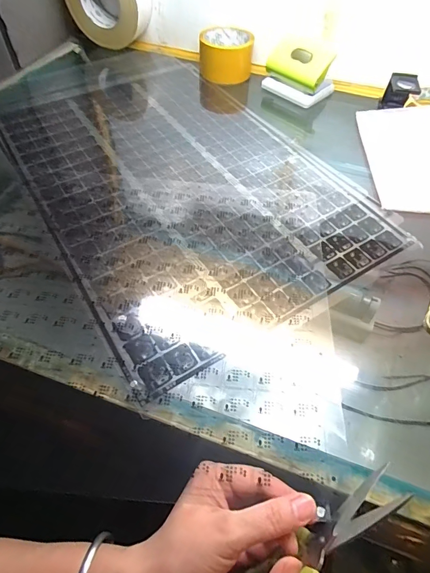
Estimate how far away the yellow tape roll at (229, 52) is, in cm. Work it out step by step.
Edge pixels: (226, 27), (226, 85)
True size ≈ 10.0 cm
Size in pixels = 85 − 27 = 58 px
Focal length ≈ 350 px
Depth = focal length × true size ÷ size in pixels = 350 × 10.0 ÷ 58 = 60.3 cm
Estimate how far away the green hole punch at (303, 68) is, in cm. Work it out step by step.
Edge pixels: (261, 86), (334, 86)
True size ≈ 11.9 cm
Size in pixels = 334 − 261 = 73 px
Depth = focal length × true size ÷ size in pixels = 350 × 11.9 ÷ 73 = 57.1 cm
